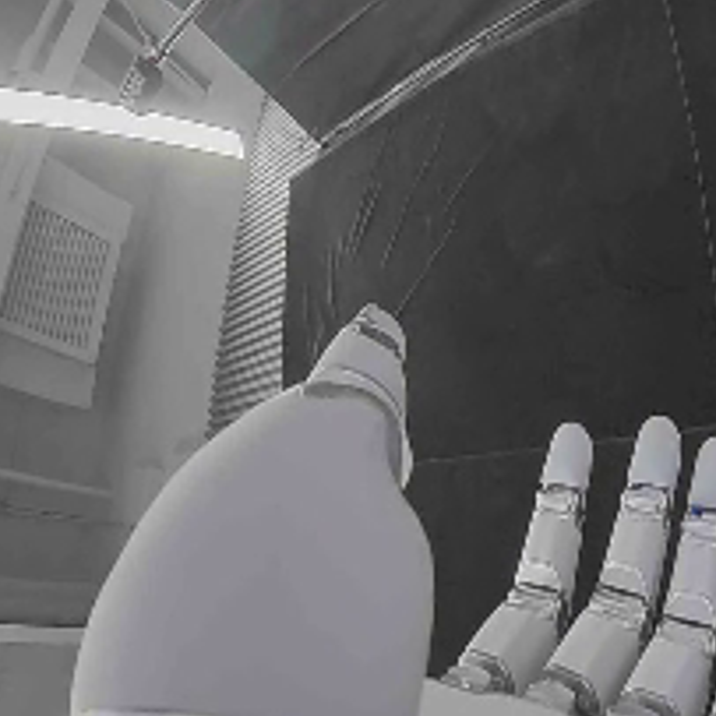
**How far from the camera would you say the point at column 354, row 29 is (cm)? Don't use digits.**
One hundred thirty centimetres

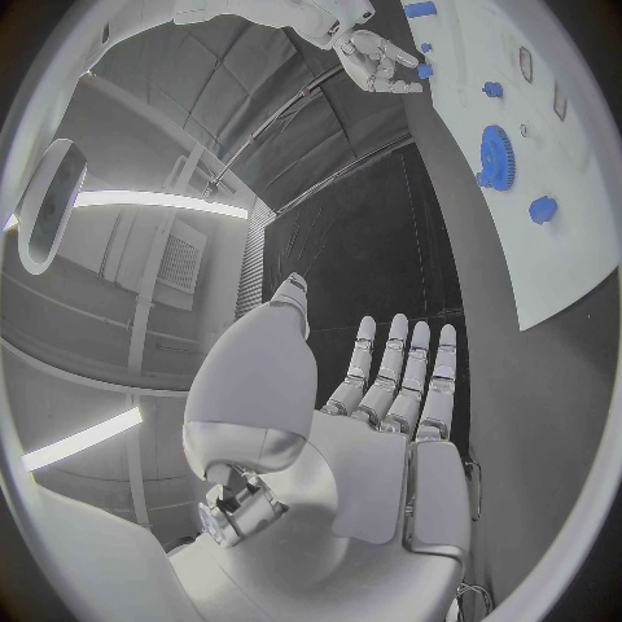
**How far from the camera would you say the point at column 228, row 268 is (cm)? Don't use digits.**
Two hundred nine centimetres

